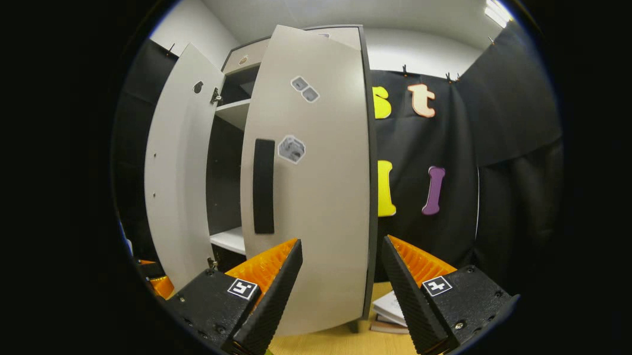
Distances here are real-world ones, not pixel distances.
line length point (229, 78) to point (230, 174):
0.451 m
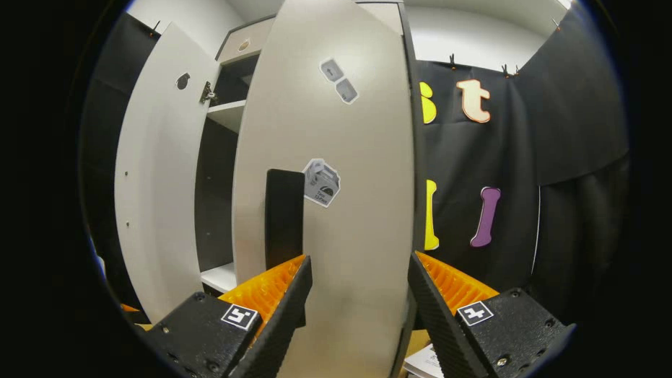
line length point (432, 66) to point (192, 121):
1.164 m
